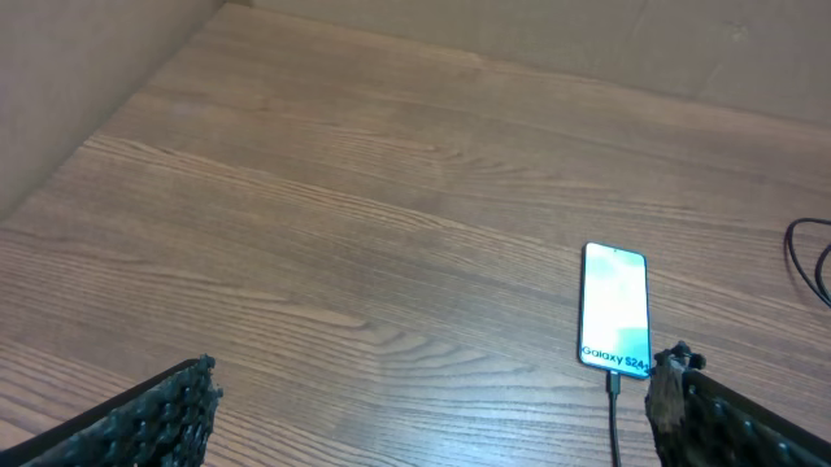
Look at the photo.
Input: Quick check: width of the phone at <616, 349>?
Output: That'd be about 80 mm.
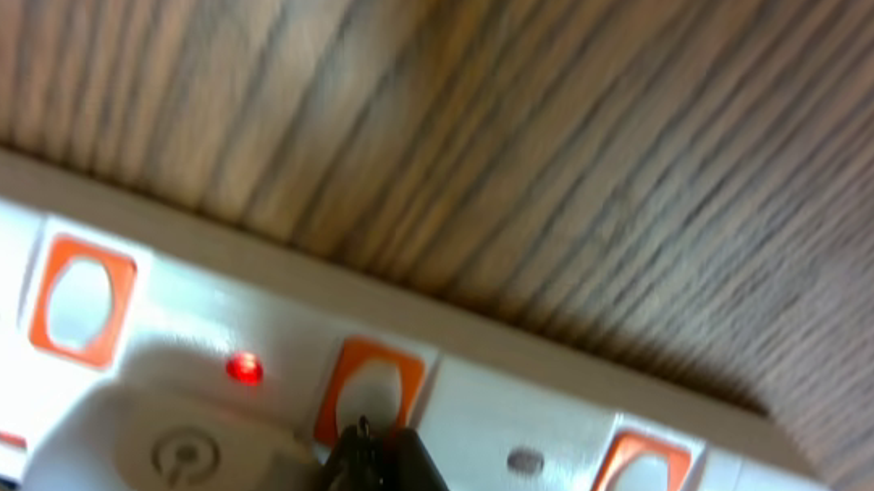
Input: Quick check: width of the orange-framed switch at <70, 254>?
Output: That'd be about 15 mm.
